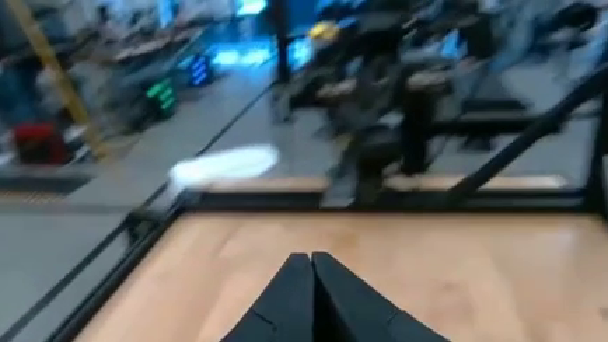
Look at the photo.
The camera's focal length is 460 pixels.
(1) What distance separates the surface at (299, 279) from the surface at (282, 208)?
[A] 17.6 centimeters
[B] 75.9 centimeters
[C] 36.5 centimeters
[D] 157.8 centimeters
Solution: [B]
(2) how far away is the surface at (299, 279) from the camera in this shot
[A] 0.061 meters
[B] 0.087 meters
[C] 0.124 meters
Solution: [B]
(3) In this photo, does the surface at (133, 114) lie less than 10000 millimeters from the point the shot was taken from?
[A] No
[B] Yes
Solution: [B]
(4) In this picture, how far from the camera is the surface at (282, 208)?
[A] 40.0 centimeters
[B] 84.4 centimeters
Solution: [B]
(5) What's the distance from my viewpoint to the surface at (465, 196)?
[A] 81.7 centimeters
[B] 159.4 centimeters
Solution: [A]
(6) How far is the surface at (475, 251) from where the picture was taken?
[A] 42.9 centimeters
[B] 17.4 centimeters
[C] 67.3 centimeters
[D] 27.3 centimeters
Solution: [C]
